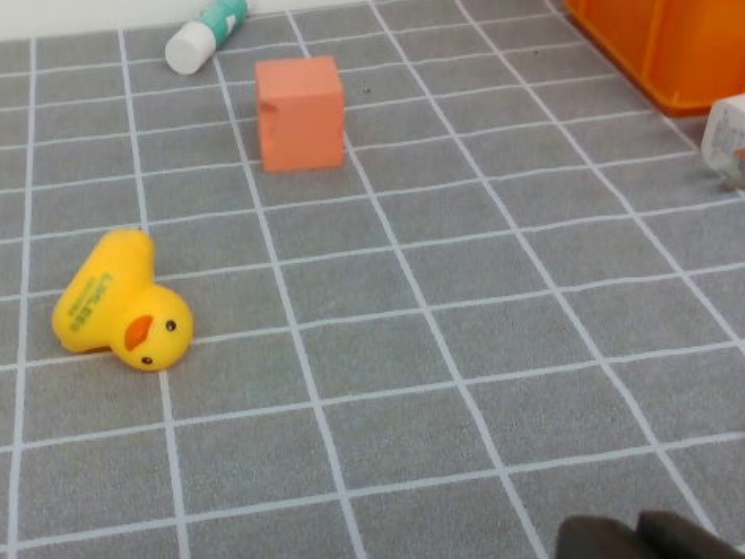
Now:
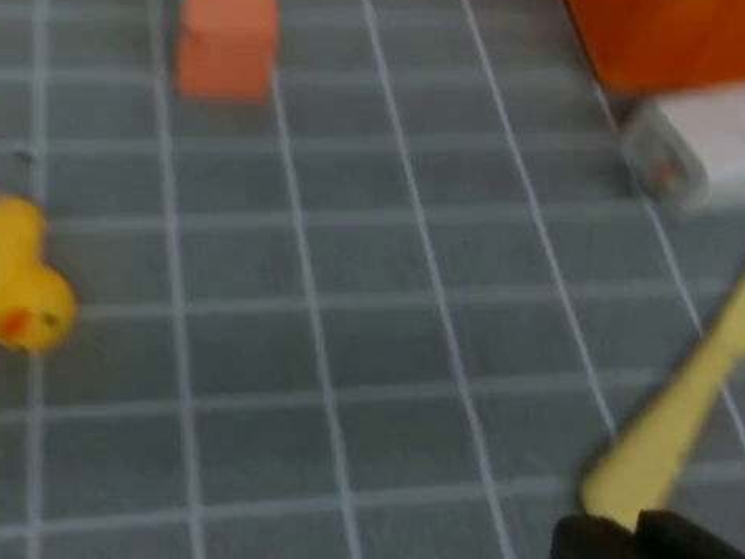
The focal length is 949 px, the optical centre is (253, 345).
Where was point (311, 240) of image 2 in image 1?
[414, 261]
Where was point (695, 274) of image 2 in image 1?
out of view
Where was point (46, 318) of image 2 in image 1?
[168, 325]
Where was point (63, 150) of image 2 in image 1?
[168, 225]
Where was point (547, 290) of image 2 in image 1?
[664, 273]
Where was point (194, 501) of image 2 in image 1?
[340, 482]
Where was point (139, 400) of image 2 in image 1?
[269, 404]
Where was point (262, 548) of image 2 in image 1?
[419, 516]
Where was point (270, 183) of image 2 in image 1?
[365, 225]
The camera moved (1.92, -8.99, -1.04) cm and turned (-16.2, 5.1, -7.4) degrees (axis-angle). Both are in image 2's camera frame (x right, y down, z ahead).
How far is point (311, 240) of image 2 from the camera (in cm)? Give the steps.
Match in image 1: (414, 261)
Lens distortion: small
With the camera's turn undone = (414, 261) rotated by (16.2, -5.1, 7.4) degrees = (363, -3)
Shift in y = -3 - 240 = -243 px
Pixels from centre = -3 - 345 = -348 px
Depth = (focal length × move down - pixels from centre × move ahead) / shift = (949 × (-8.99) - (-348) × (-1.04)) / (-243) = (-8531.51 - 361.92) / (-243) = -8893.43 / (-243) = 36.6 cm
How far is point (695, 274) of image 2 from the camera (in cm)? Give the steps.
Match in image 1: out of view, so can't triangulate
Estimated depth ≈ 37.9 cm
